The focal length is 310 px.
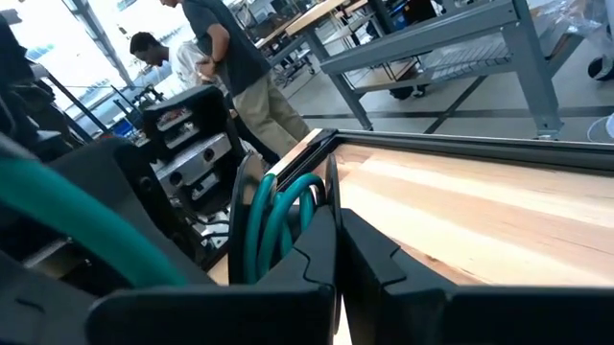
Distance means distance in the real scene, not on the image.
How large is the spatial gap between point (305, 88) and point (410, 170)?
4.69 meters

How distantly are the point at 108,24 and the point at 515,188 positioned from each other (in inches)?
204.76

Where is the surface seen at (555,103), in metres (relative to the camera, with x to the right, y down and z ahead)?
(0.914, -0.239, 1.110)

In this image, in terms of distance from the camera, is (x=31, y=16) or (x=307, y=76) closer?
(x=31, y=16)

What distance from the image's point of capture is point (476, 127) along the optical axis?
1673 millimetres

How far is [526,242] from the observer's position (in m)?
0.27

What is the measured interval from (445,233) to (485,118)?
1.64 meters

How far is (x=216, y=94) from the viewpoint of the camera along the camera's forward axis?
14.4 centimetres

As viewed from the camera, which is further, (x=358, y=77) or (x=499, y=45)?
(x=358, y=77)

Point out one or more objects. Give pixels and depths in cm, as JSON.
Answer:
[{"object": "table", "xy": [422, 43], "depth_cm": 130.1}]

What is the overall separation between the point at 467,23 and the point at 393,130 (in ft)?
3.76

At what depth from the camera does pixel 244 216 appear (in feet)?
0.39

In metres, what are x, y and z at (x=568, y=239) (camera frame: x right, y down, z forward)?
(0.213, 0.057, 0.247)

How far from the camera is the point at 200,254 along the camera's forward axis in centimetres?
58.5

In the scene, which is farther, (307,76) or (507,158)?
(307,76)

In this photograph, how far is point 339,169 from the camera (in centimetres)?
58.7

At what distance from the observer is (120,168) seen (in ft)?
0.32

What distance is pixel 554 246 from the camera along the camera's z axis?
0.818 ft
